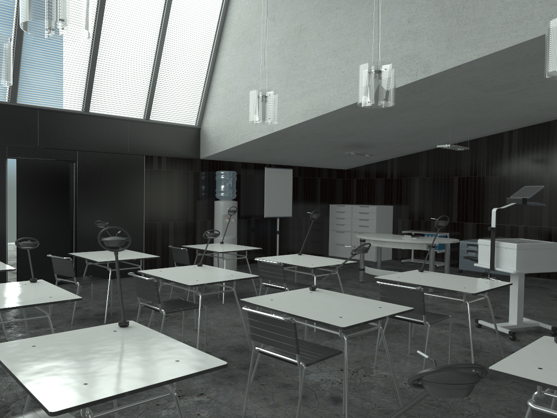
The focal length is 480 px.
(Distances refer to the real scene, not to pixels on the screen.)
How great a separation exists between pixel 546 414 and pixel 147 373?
142 cm

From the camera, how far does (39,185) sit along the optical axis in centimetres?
670

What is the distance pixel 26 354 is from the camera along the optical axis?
6.85 ft

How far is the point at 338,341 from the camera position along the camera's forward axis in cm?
451

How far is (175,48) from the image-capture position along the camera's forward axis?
25.6ft

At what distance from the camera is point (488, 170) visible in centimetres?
885

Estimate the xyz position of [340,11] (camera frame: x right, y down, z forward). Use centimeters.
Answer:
(81, -256, 627)

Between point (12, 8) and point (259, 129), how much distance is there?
142 inches

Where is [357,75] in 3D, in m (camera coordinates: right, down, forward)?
(0.98, -1.66, 6.03)

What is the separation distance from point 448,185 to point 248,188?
3.89 m

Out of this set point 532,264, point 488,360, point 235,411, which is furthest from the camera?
point 532,264

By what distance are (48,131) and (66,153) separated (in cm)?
39

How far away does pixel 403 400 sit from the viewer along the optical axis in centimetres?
323

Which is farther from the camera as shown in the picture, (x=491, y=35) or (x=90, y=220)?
(x=90, y=220)

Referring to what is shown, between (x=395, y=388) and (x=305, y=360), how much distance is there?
40.4 inches

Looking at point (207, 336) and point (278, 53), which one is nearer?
point (207, 336)

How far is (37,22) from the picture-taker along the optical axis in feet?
9.17

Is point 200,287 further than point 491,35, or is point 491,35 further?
point 200,287

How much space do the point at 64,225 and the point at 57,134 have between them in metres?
1.32

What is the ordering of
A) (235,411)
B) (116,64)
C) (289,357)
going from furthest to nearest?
(116,64) > (235,411) > (289,357)

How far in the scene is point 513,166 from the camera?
851 cm

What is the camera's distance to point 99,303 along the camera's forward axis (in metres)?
5.89

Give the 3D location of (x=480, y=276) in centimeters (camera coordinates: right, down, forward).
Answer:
(348, 116, 830)
